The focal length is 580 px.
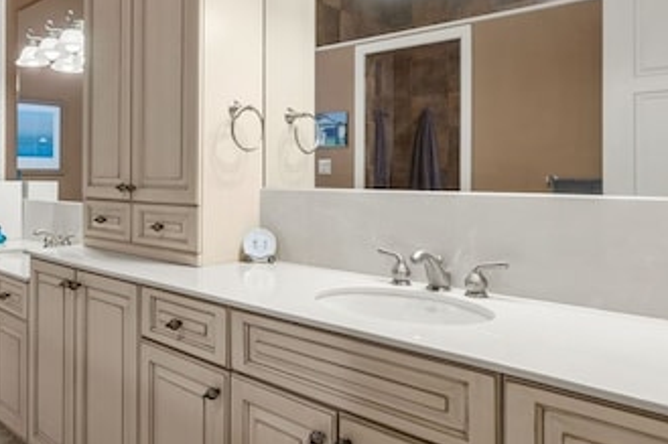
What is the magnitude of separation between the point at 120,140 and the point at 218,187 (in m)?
0.51

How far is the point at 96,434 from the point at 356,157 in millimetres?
1279

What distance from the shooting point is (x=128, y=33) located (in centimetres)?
210

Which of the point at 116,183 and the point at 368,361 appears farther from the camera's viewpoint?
the point at 116,183

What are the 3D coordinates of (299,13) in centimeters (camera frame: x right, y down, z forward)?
(-14, -79, 214)

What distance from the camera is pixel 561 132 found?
1.66 metres

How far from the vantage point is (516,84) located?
173cm

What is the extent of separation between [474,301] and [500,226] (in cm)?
23

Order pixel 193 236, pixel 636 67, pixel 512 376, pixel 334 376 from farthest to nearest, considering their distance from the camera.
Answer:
pixel 193 236, pixel 636 67, pixel 334 376, pixel 512 376

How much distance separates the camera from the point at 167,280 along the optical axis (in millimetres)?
1641

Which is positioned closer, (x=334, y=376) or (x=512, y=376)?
(x=512, y=376)

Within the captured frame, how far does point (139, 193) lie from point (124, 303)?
547mm

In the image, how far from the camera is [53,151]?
314cm

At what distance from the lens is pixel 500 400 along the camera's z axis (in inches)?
42.1

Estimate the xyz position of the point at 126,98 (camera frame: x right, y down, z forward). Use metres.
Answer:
(-0.82, -0.49, 2.13)

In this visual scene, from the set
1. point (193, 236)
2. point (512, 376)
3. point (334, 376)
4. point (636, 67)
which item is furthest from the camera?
point (193, 236)

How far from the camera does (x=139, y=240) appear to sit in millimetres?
2126

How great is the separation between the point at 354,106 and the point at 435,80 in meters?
0.31

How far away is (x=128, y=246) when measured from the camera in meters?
2.18

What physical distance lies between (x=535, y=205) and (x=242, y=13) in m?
1.19

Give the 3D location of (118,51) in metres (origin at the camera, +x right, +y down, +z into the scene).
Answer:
(-0.86, -0.68, 2.15)

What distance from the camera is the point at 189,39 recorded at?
1.91 m

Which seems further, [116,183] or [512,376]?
[116,183]
